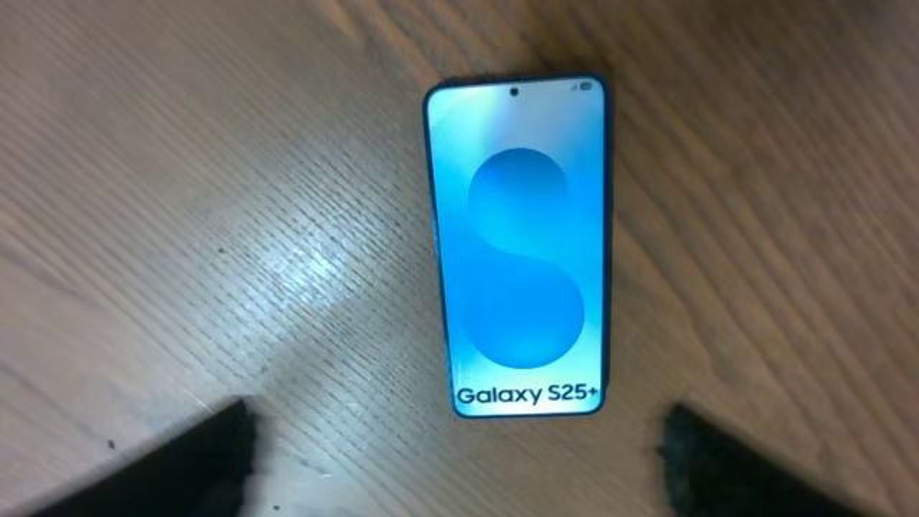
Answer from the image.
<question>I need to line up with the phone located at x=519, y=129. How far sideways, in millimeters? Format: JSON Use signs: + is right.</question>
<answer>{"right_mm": 23}</answer>
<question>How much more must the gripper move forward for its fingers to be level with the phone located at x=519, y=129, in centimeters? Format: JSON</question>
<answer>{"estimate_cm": 12.3}</answer>
